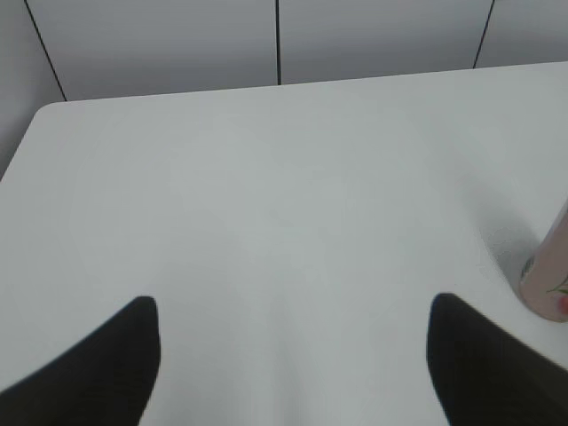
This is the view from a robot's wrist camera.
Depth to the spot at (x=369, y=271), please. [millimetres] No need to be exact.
around 459mm
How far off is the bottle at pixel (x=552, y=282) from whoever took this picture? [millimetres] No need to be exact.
around 395mm
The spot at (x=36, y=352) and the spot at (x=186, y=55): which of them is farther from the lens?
the spot at (x=186, y=55)
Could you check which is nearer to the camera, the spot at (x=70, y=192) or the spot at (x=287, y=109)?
the spot at (x=70, y=192)
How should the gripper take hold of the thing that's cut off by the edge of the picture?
Bring it fully into view, then grip its sides gently.
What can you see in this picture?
A pale, mostly bare tabletop with a partly visible rounded object at the right, a grey panelled background, and two dark gripper fingers at the bottom.
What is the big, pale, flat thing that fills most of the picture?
A tabletop or similar work surface.
